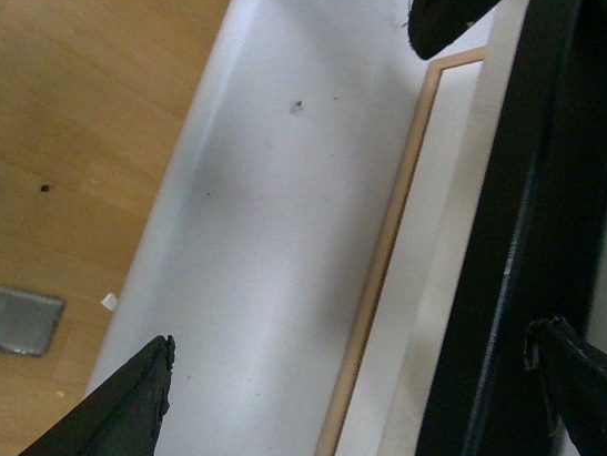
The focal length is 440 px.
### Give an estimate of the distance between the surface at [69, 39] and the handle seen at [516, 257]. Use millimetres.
967 millimetres

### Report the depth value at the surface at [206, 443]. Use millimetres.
246 millimetres

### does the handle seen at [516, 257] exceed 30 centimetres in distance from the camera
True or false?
false

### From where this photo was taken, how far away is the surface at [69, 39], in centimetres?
84.6 centimetres

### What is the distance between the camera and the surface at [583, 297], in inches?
4.6 inches

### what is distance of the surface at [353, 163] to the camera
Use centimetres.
31.5 centimetres

